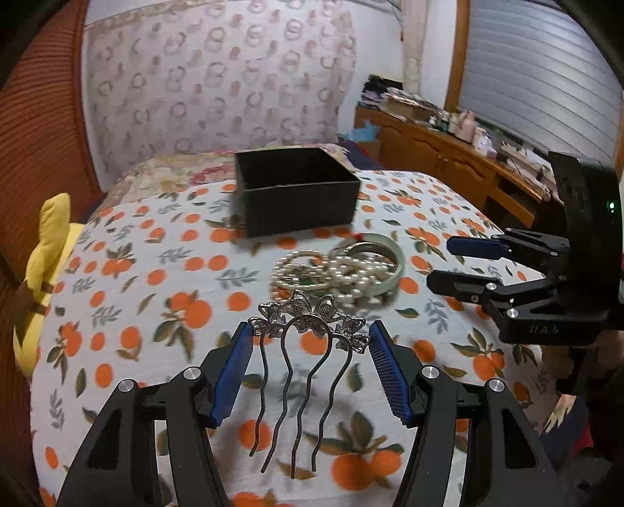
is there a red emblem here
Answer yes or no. No.
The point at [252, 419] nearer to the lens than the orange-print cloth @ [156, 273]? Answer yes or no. Yes.
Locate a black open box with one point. [296, 191]
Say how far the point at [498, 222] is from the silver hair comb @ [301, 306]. Best guess: 178.4 cm.
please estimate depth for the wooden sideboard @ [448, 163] I'd estimate 126.0 cm.
